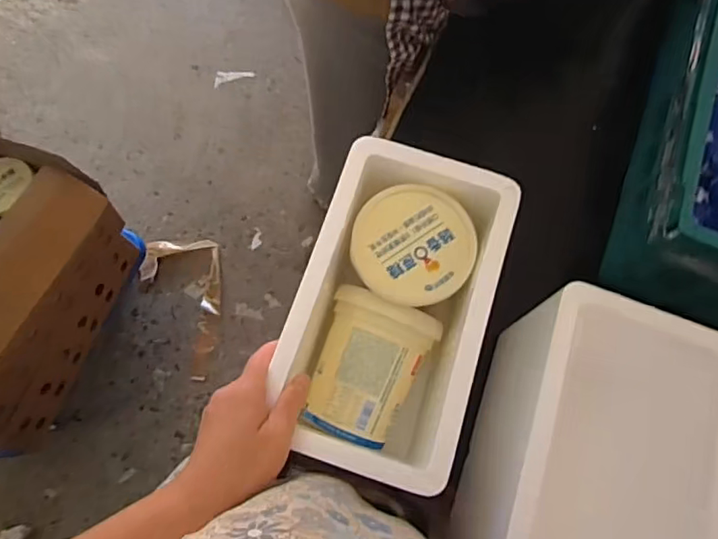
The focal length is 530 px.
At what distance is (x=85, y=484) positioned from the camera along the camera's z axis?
52.45 inches

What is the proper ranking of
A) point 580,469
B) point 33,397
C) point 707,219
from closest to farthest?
point 580,469
point 707,219
point 33,397

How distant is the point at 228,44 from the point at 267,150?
1.222 ft

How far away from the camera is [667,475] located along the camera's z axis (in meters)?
0.443

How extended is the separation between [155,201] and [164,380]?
502 mm

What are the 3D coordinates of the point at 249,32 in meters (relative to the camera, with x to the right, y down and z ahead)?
(-0.342, -0.741, 1.659)

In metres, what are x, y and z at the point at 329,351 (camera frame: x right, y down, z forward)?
(-0.030, 0.082, 0.543)

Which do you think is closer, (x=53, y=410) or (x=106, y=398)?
(x=53, y=410)

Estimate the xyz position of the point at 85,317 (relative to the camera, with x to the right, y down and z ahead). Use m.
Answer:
(-0.576, 0.100, 1.130)

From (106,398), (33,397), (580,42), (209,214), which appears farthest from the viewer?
(209,214)

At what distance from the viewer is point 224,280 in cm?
147.3

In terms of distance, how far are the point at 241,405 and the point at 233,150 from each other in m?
1.273

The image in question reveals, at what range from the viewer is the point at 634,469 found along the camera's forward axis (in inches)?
18.14

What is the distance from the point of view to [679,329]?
0.441 m

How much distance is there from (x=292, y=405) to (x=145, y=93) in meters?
1.473

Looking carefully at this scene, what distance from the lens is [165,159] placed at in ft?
5.144

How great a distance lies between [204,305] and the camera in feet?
4.693

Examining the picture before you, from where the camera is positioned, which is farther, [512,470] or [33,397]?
[33,397]

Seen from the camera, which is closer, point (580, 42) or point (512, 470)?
point (512, 470)

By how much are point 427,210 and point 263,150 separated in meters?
1.163

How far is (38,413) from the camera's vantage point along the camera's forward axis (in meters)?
1.094

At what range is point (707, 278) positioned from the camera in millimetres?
540

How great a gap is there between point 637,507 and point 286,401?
0.307 m
